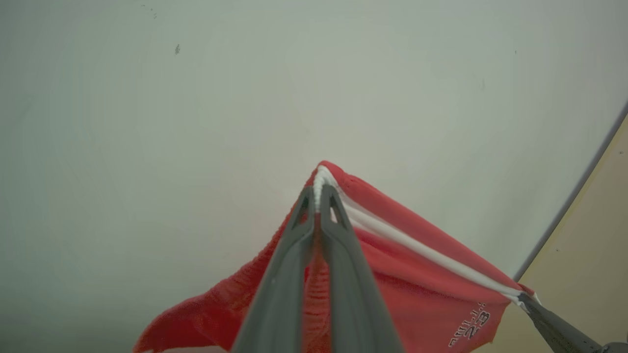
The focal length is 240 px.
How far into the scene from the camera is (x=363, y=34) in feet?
1.087

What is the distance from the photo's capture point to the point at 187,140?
0.915 ft

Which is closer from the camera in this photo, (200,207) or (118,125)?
(118,125)

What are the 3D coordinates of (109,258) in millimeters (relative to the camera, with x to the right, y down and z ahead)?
(-251, 88, 280)

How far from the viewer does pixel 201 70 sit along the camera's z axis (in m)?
0.263

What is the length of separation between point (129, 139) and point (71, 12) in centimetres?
12.2

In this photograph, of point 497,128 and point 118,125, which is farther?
point 497,128

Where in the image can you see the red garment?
(417, 284)

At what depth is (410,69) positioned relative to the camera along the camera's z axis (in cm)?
38.4

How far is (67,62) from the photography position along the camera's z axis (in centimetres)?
20.9

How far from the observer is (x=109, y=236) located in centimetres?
27.3

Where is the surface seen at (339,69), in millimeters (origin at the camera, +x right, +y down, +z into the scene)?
(35, -166, 334)

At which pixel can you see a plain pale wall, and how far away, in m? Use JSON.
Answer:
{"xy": [221, 98], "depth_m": 0.280}

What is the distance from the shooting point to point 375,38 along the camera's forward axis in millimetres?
341

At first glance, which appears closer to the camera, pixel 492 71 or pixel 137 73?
pixel 137 73

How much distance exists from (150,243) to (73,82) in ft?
0.632

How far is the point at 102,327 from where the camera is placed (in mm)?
302

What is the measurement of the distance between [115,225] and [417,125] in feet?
1.575

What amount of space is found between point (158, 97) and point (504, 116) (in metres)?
0.639
